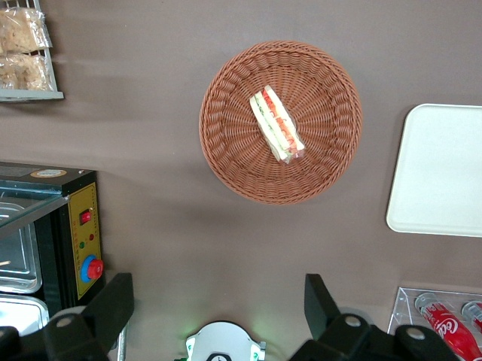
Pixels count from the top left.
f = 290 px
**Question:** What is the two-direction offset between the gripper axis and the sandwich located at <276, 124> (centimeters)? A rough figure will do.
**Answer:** right by 7 centimetres / up by 10 centimetres

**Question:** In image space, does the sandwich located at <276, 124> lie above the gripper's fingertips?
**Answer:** yes

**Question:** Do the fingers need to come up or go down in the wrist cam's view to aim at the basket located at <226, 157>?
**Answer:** up

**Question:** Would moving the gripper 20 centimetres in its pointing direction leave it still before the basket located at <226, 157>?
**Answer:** yes

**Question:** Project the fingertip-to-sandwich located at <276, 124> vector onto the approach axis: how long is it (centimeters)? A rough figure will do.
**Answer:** about 35 centimetres

